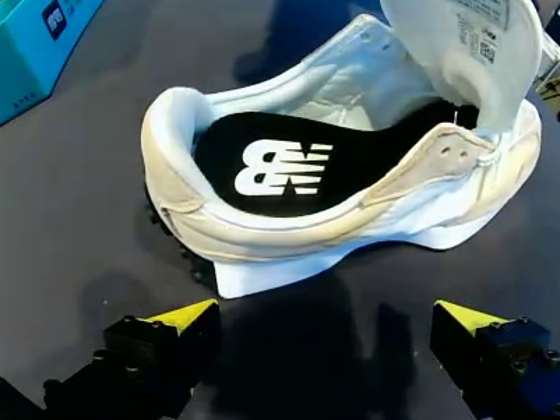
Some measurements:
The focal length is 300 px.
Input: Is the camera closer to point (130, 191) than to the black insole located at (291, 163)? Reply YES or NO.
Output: NO
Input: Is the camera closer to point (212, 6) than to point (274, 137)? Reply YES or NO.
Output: NO
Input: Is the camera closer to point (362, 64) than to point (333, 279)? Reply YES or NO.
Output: YES
